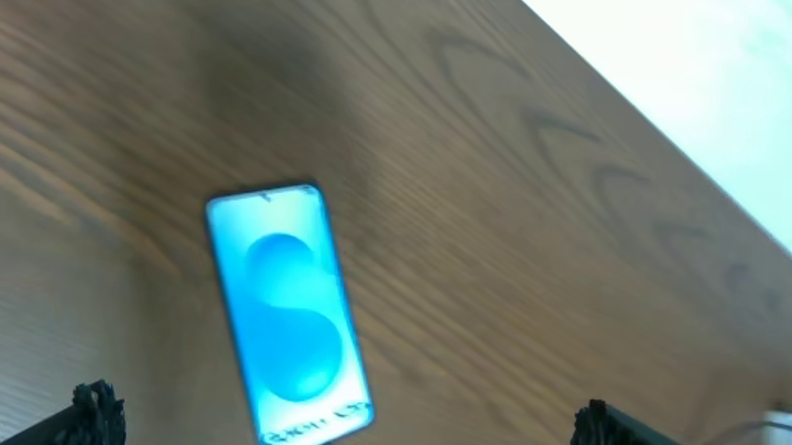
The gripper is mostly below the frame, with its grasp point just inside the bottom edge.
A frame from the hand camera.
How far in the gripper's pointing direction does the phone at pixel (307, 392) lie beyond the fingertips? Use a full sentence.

For the fingertips to be even with the phone at pixel (307, 392), the arm must advance 15.8 cm.

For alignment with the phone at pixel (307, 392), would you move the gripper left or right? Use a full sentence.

With respect to the fingers, the phone at pixel (307, 392) is located on the left.

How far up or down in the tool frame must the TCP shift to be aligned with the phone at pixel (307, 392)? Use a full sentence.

For the arm to point straight at the phone at pixel (307, 392), its up/down shift in the end effector's frame is 13.0 cm down.

